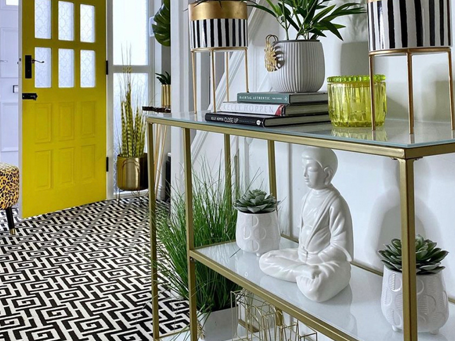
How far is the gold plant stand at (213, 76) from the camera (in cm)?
205.0
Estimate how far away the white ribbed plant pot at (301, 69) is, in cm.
156.4
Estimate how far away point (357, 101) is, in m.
1.311
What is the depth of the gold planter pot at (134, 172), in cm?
465.6
